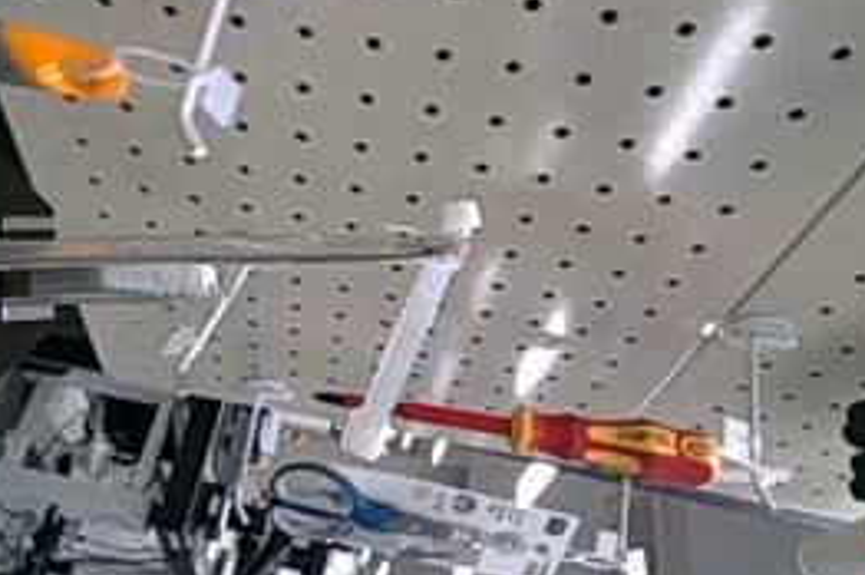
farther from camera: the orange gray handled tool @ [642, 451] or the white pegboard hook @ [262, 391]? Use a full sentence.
Of the orange gray handled tool @ [642, 451] and the white pegboard hook @ [262, 391], the one with the larger depth is the white pegboard hook.
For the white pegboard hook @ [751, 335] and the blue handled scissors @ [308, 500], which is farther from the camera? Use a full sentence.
Ranking the white pegboard hook @ [751, 335] and the blue handled scissors @ [308, 500] by depth, the farther comes out as the blue handled scissors.
